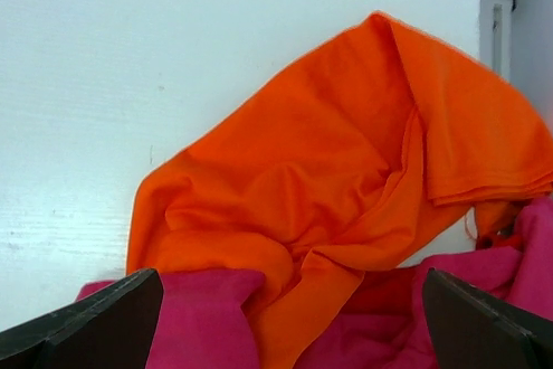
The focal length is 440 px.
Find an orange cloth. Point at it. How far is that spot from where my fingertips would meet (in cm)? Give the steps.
Where the fingertips would meet: pixel (288, 279), depth ≈ 14.9 cm
Orange cloth: pixel (383, 134), depth ≈ 35.9 cm
Ahead = object depth − fingertip depth = 35.9 − 14.9 = 21.0 cm
Right of the fingertips ≈ 7.7 cm
Down from the fingertips ≈ -8.8 cm
Distance = √(ahead² + right² + down²) = √(21.0² + 7.7² + (-8.8)²) = 24.0 cm
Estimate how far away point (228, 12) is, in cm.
36.6
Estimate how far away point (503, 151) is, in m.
0.353
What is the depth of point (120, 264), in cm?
33.4
